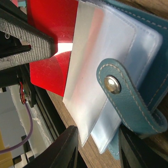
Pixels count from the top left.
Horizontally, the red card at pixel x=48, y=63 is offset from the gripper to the left.
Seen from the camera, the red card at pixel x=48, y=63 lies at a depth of 4 inches.
